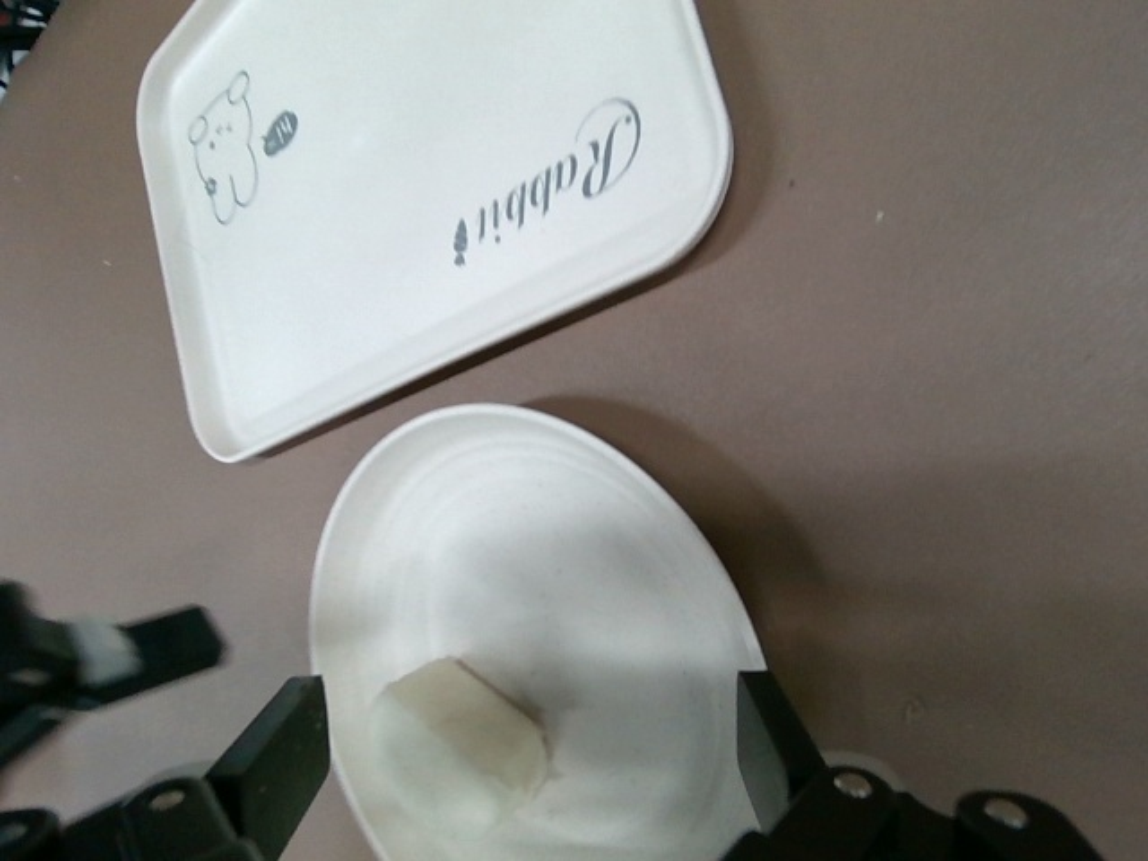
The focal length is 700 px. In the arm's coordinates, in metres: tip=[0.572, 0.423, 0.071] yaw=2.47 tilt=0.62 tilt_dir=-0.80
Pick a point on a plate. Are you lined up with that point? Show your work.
Plate: pixel (495, 539)
Going straight down, the gripper lands at: (666, 613)
Offset right in the image ~ -0.070 m
Offset up in the image ~ 0.017 m
Image right, in the arm's axes = (cos(yaw), sin(yaw)) = (cos(2.47), sin(2.47)) = (-0.783, 0.622)
Image up, in the arm's axes = (-sin(yaw), cos(yaw)) = (-0.622, -0.783)
Move = offset right * image right + offset up * image up = -0.070 * (-0.783, 0.622) + 0.017 * (-0.622, -0.783) = (0.044, -0.057) m
Goal = tip + move = (0.572, 0.423) + (0.044, -0.057) = (0.616, 0.366) m
Length of the move = sqrt(0.044**2 + (-0.057)**2) = 0.072 m
Lined up (within 0.02 m)? 0.072 >= 0.02, so no
